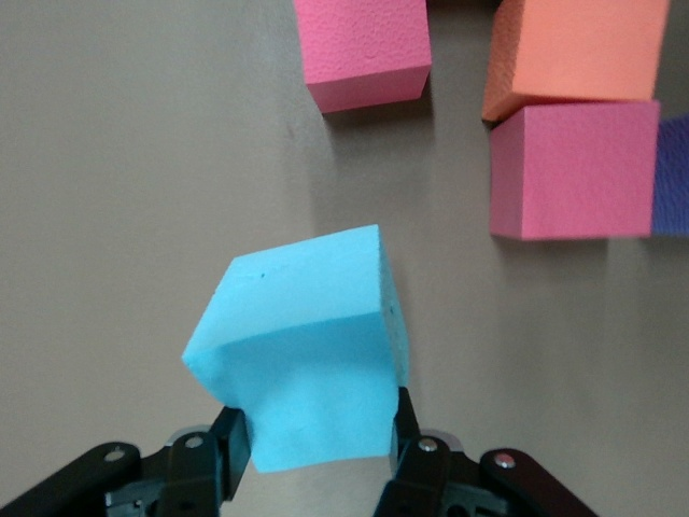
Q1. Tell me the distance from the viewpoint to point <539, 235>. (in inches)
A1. The depth is 7.7 inches.

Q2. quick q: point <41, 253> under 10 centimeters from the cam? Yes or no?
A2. no

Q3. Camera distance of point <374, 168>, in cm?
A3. Point <374, 168> sits about 25.4 centimeters away.

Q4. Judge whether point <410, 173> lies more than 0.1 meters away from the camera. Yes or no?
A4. yes

